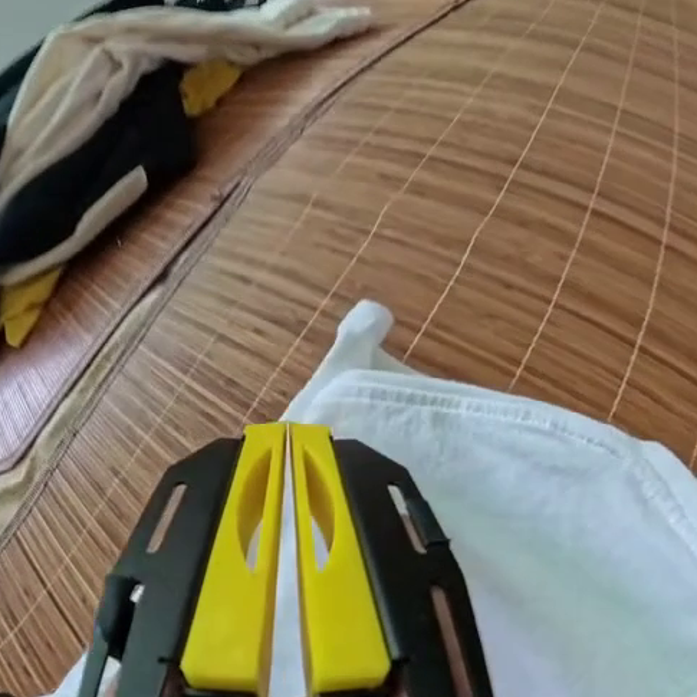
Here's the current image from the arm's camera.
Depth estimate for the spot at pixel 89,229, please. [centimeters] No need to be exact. Roughly 39cm.
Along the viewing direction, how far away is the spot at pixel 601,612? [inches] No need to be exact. Roughly 5in.
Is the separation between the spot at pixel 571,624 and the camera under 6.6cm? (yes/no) No.
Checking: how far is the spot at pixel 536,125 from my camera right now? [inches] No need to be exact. Roughly 13in.
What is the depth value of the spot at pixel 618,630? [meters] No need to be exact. Roughly 0.13m.
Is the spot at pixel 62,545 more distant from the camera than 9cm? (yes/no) Yes.
